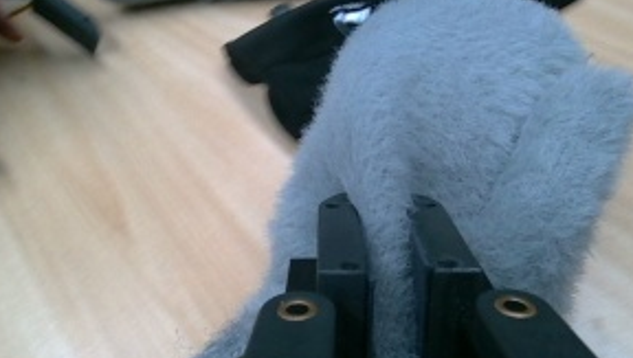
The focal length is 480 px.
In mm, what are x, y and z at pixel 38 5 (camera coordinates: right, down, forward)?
(-152, -95, 270)

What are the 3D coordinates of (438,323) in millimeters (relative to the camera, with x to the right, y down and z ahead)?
(20, 23, 75)

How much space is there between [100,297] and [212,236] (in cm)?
4.8

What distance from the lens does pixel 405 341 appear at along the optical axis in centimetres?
8.3

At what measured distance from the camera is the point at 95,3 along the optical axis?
326 millimetres

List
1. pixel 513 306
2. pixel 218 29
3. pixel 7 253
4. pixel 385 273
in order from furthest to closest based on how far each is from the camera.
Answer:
1. pixel 218 29
2. pixel 7 253
3. pixel 385 273
4. pixel 513 306

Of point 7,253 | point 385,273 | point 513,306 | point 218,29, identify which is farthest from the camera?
point 218,29

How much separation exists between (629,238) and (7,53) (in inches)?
13.67

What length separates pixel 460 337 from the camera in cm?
7.4

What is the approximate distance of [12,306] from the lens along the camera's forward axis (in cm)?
19.0

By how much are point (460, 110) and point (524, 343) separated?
0.081 meters

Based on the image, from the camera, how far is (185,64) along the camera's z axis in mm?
270

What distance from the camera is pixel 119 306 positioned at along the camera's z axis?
183mm

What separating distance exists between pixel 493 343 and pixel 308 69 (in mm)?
178

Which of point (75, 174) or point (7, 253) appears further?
point (75, 174)

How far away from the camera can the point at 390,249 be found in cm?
9.2

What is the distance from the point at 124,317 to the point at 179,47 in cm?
16.4

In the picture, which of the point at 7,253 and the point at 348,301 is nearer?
the point at 348,301

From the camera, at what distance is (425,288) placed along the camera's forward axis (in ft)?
0.249

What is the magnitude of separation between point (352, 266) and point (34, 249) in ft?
0.591

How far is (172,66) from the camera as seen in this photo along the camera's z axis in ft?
0.888

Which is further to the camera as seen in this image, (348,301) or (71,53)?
(71,53)

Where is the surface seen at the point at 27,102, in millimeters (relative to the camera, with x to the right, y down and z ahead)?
(-160, -42, 272)
